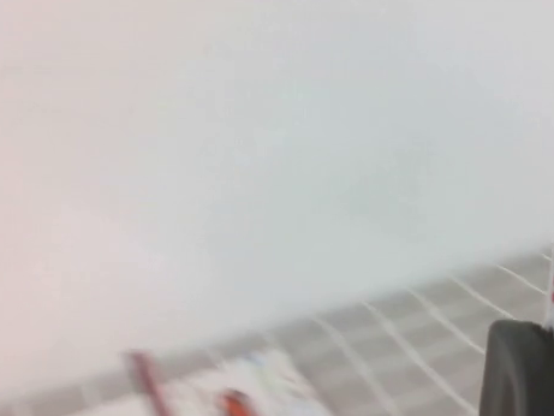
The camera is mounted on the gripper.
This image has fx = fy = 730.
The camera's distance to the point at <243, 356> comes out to 588 mm.
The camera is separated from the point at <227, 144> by 511 mm.
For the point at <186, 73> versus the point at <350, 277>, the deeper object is the point at <350, 277>.
